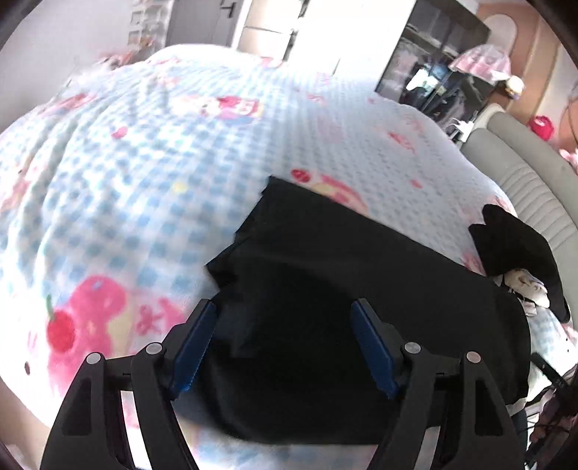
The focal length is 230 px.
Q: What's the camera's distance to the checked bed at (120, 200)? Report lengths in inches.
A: 8.0
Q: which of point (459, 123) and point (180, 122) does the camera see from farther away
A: point (459, 123)
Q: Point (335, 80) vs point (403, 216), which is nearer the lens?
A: point (403, 216)
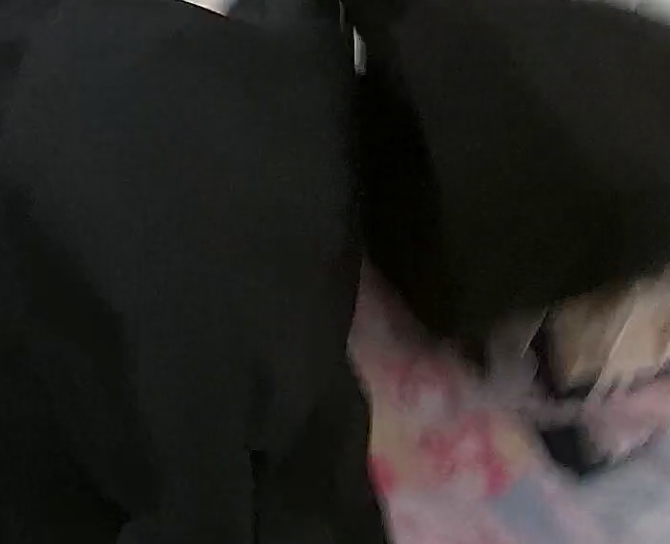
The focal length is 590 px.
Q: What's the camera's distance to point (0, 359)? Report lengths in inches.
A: 5.8
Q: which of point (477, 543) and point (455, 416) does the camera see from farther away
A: point (455, 416)
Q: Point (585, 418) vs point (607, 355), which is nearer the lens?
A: point (607, 355)
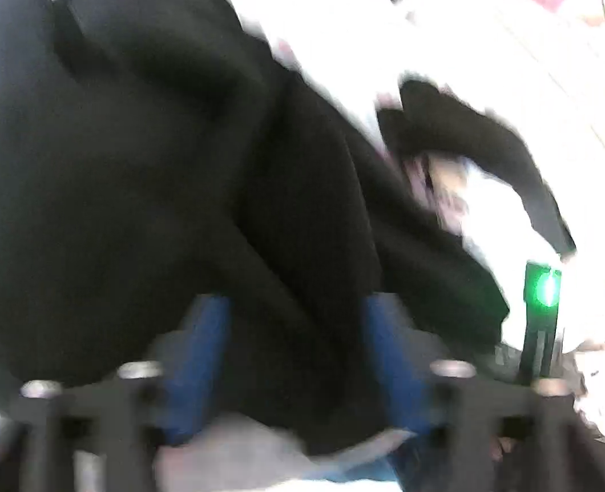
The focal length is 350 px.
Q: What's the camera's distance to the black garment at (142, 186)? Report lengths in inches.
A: 6.2
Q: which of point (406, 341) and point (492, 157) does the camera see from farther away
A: point (492, 157)
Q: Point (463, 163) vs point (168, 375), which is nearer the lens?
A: point (168, 375)
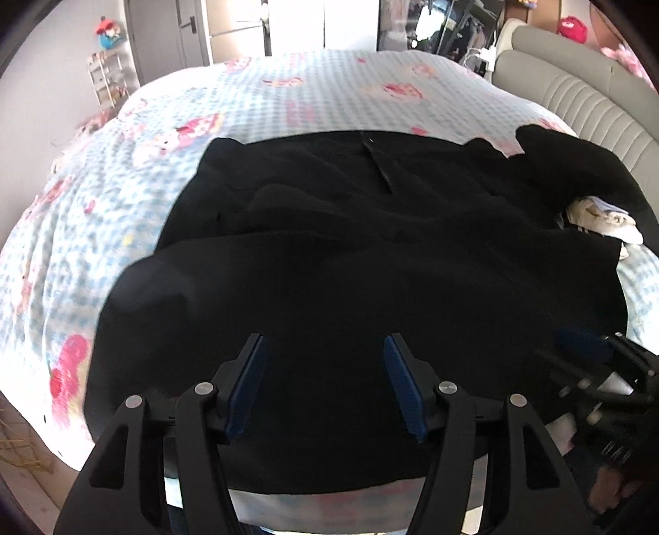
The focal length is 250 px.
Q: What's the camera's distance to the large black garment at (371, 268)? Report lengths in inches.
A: 7.8
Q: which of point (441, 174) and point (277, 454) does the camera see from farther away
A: point (441, 174)
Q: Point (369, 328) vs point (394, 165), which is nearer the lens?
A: point (369, 328)
